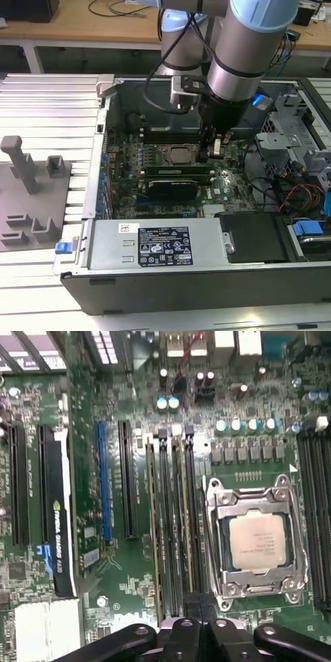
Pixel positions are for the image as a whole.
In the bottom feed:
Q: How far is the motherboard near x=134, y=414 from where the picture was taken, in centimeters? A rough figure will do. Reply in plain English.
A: The z-distance from the camera to the motherboard near x=134, y=414 is 22 cm.
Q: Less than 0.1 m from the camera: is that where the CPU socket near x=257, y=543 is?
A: No.
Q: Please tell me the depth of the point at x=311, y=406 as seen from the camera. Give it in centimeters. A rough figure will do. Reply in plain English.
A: In camera coordinates, the point at x=311, y=406 has a depth of 22 cm.
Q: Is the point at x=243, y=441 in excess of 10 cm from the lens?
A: Yes.
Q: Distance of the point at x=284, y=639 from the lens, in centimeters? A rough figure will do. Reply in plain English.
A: The distance between the lens and the point at x=284, y=639 is 10 cm.
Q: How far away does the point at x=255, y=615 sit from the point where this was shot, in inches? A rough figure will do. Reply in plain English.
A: The camera is separated from the point at x=255, y=615 by 8 in.
